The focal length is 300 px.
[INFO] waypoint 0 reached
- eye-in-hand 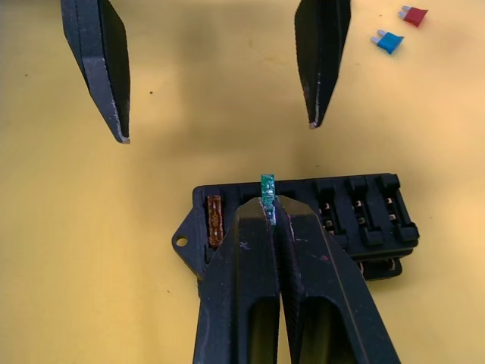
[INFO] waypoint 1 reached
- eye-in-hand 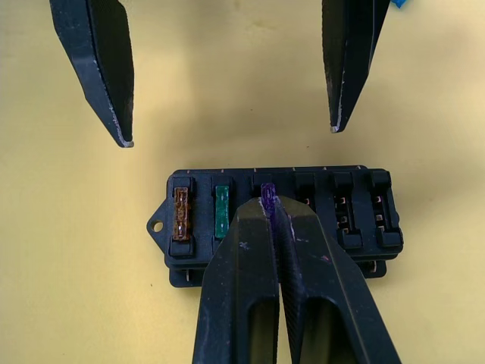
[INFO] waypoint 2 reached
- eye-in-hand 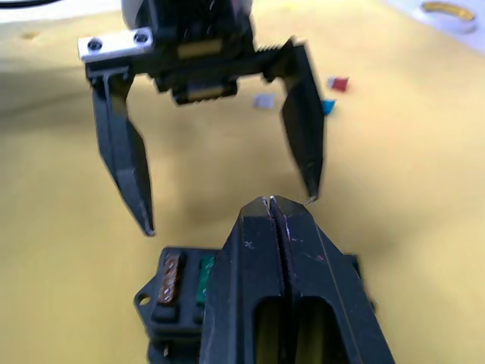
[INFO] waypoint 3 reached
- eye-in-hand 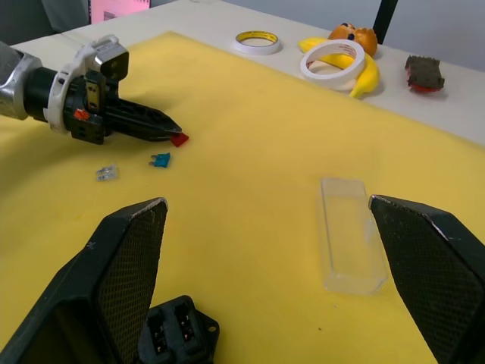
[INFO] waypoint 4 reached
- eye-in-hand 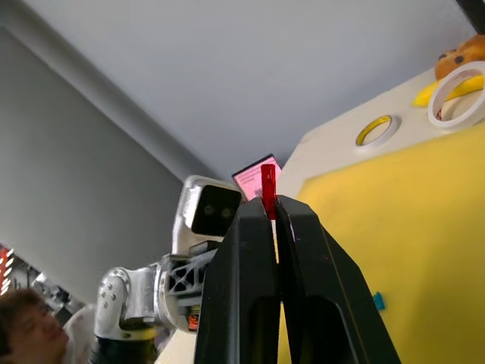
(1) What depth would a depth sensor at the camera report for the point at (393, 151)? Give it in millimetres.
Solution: About 434 mm from the camera.
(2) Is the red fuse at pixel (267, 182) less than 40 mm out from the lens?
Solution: No.
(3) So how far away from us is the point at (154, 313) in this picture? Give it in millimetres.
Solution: I'd estimate 243 mm.
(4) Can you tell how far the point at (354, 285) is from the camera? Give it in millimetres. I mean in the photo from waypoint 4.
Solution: 62 mm, roughly.
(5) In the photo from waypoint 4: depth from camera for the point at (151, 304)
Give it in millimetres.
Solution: Depth: 245 mm.
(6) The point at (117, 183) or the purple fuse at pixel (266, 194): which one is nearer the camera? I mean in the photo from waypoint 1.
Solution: The purple fuse at pixel (266, 194).
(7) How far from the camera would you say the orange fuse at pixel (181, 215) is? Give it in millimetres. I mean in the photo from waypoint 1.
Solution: Depth: 112 mm.
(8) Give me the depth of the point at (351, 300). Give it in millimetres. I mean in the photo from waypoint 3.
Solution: 190 mm from the camera.
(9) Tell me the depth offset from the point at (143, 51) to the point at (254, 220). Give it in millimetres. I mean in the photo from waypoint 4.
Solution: That's about -852 mm.
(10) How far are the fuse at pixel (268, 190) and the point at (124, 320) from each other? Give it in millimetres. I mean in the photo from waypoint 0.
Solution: Around 75 mm, point to point.
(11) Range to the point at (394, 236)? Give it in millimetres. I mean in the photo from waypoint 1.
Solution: 112 mm or so.
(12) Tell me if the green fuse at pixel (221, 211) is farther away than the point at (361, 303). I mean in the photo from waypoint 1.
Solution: Yes.
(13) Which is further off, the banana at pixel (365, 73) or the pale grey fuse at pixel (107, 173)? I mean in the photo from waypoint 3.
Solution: I'd go with the banana.
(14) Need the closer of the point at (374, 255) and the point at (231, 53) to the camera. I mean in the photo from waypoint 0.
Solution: The point at (374, 255) is closest.
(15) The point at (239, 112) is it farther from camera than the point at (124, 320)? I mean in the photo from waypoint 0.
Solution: Yes.
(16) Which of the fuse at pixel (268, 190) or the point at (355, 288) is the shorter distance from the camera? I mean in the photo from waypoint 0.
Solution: The point at (355, 288) is in front.
